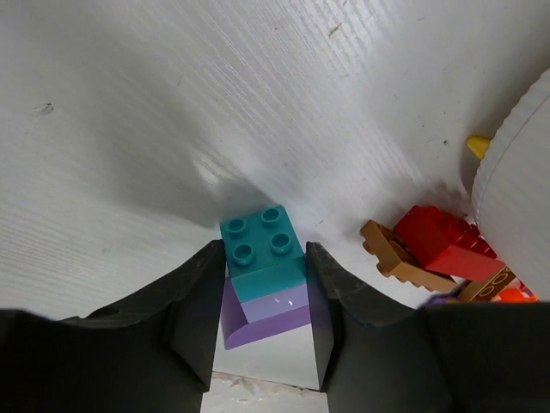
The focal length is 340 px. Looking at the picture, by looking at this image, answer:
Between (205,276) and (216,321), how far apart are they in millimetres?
26

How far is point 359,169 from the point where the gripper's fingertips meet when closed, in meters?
0.057

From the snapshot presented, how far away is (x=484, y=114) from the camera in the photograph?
6.17 inches

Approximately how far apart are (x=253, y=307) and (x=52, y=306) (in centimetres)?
9.6

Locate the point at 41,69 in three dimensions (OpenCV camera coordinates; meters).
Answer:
(-0.067, -0.040, 0.094)

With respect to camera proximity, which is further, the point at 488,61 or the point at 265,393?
the point at 265,393

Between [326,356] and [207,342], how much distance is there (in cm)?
4.1

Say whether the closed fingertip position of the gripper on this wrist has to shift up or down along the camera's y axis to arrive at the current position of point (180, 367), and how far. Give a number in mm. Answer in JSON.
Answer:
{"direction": "down", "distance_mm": 20}

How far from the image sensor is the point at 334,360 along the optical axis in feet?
0.222

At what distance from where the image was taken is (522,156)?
13.0 cm

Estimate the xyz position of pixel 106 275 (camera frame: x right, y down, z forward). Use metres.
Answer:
(-0.079, 0.030, 0.155)

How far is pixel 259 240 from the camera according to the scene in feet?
0.479

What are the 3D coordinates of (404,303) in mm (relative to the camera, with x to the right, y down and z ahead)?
(103, 74, 270)

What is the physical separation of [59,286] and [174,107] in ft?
0.332

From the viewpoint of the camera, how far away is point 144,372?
60 millimetres

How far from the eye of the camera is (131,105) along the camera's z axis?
0.355ft

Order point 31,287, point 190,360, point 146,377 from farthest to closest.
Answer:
1. point 31,287
2. point 190,360
3. point 146,377

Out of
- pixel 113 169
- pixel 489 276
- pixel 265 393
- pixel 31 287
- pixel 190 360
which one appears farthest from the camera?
pixel 265 393

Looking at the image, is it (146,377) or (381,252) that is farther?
(381,252)

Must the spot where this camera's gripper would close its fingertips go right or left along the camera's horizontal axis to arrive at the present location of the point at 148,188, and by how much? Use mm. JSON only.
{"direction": "left", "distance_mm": 44}

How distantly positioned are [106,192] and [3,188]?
31mm

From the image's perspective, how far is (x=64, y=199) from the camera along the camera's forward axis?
12.3cm

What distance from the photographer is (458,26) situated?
123 mm

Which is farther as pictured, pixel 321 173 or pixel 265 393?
pixel 265 393

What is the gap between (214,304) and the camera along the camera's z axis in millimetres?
116

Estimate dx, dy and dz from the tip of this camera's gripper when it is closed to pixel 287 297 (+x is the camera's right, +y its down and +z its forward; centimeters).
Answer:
(1.0, 2.3, 0.6)

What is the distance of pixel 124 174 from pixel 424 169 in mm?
139
